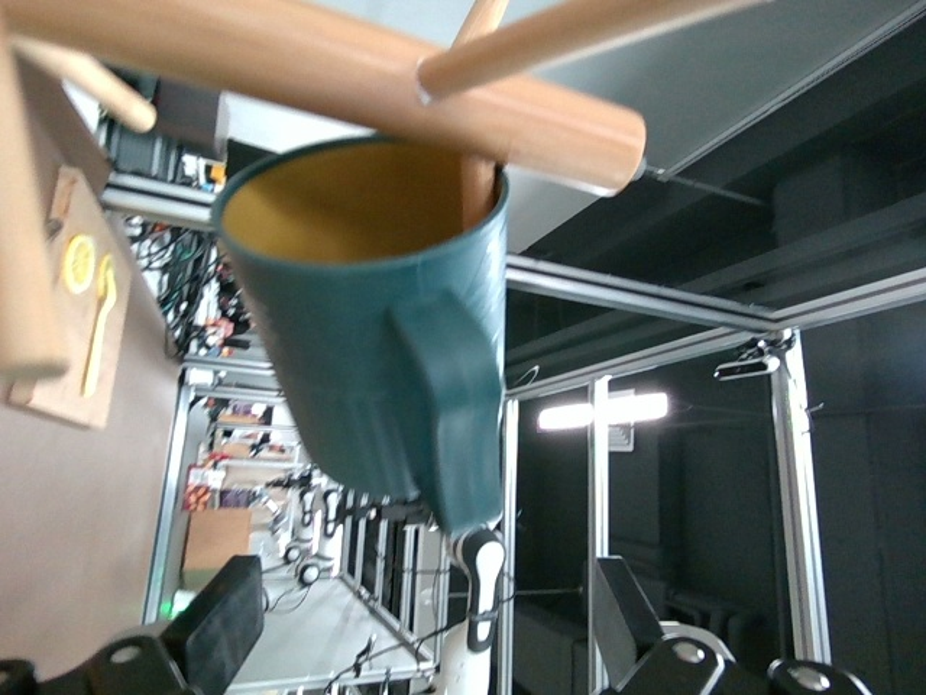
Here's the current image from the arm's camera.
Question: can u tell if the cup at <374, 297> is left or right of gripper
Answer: left

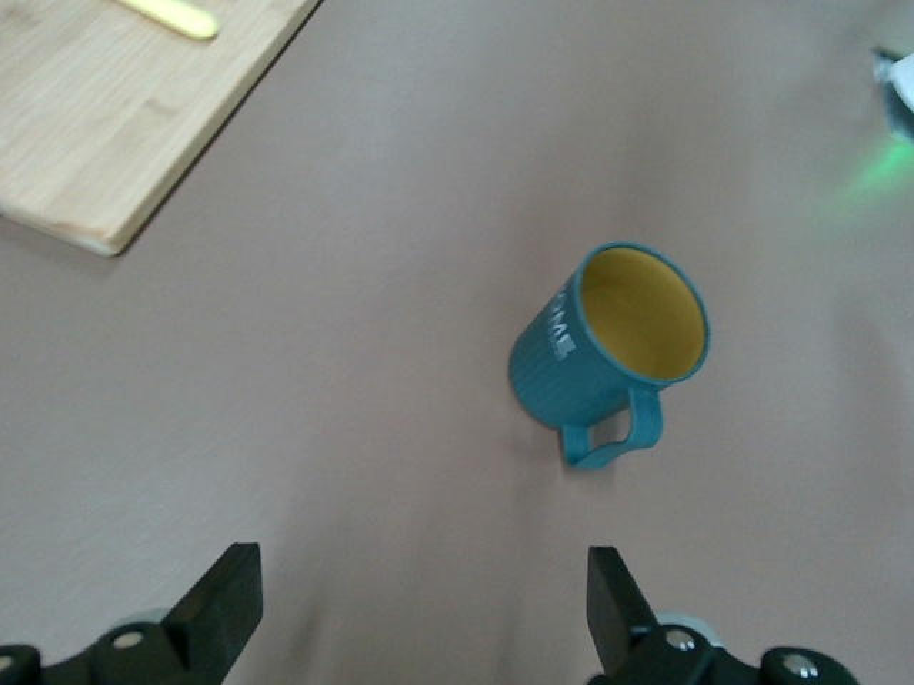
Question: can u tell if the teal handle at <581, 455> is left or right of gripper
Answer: right

